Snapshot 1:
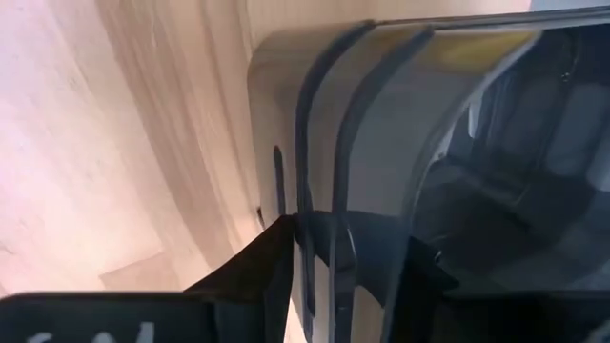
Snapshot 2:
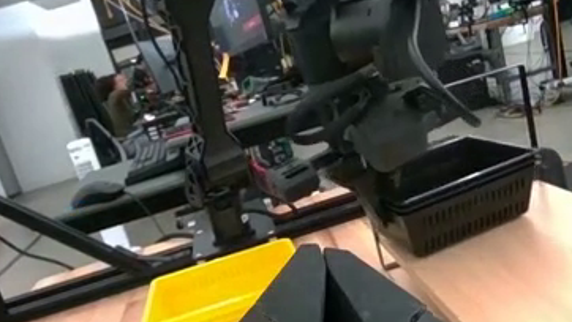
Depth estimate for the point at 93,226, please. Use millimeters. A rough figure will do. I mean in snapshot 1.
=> 203
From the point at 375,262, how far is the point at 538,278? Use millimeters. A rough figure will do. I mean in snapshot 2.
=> 197
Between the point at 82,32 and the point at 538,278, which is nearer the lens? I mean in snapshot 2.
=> point at 538,278
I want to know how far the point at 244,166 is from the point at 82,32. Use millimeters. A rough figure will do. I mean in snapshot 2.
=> 4493
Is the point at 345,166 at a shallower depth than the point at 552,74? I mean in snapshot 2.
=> Yes.
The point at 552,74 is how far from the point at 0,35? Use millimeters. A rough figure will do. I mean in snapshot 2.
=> 4724
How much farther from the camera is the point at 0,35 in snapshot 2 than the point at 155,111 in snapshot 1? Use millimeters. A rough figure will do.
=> 4374
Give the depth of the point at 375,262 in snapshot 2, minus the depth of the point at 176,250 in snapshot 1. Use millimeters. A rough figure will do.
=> 362
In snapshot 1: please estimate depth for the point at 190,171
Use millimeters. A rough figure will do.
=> 216
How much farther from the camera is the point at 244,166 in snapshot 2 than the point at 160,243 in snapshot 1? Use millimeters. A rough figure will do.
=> 491
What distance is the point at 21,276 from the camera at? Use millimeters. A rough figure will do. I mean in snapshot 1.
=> 197
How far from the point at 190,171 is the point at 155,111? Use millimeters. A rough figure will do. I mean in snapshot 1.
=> 46
